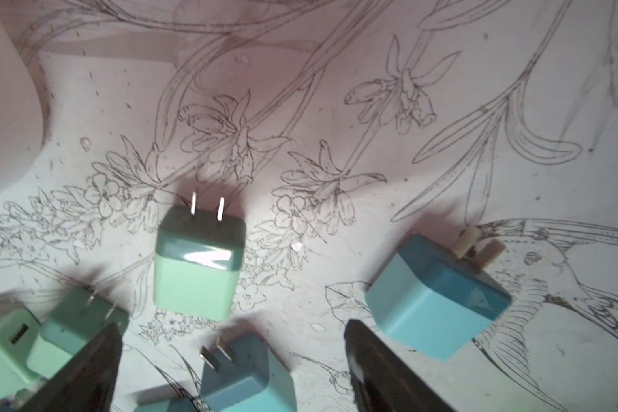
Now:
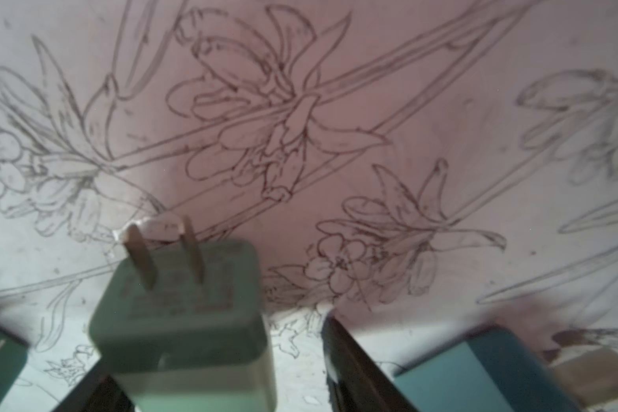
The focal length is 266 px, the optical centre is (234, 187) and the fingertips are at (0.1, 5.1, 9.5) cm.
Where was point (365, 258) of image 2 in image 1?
[307, 207]
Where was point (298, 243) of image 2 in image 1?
[265, 206]
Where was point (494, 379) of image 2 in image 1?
[408, 266]
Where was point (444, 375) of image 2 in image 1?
[387, 276]
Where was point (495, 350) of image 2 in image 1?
[409, 249]
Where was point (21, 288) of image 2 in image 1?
[122, 271]
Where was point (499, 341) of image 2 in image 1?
[412, 242]
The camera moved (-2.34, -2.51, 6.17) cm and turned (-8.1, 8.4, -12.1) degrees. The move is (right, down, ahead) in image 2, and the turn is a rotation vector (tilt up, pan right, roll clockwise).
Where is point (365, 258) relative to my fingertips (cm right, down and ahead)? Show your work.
Match in image 1: (307, 207)
Lens distortion: small
With the camera's turn undone = (307, 207) rotated by (8.1, -8.4, 12.1) degrees = (265, 180)
Shift in x = 265 - 365 = -100 px
Pixels from centre = 265 - 234 = 31 px
Depth = (focal length · move right - pixels from centre · move ahead) / shift = (266 · (-2.34) - 31 · 6.17) / (-100) = (-622.44 - 191.27) / (-100) = -813.71 / (-100) = 8.1 cm
Right of the camera ≈ 4.0 cm
Down from the camera ≈ 2.0 cm
Offset = (right, down, depth) - fingertips = (4.0, 2.0, 8.1) - (0.1, 5.1, 9.5) = (3.9, -3.1, -1.4) cm
Between the fingers? no
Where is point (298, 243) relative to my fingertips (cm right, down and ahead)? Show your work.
Match in image 1: (265, 206)
Lens distortion: small
With the camera's turn undone = (265, 206) rotated by (8.1, -8.4, 12.1) degrees = (225, 170)
Shift in x = 225 - 298 = -73 px
Pixels from centre = 225 - 234 = -9 px
Depth = (focal length · move right - pixels from centre · move ahead) / shift = (266 · (-2.34) - (-9) · 6.17) / (-73) = (-622.44 - (-55.53)) / (-73) = -566.91 / (-73) = 7.8 cm
Right of the camera = (x - centre x) · depth / focal length = (298 - 234) · 7.8 / 266 = 1.9 cm
Down from the camera = (y - centre y) · depth / focal length = (243 - 187) · 7.8 / 266 = 1.6 cm
Offset = (right, down, depth) - fingertips = (1.9, 1.6, 7.8) - (0.1, 5.1, 9.5) = (1.8, -3.5, -1.7) cm
Between the fingers? no
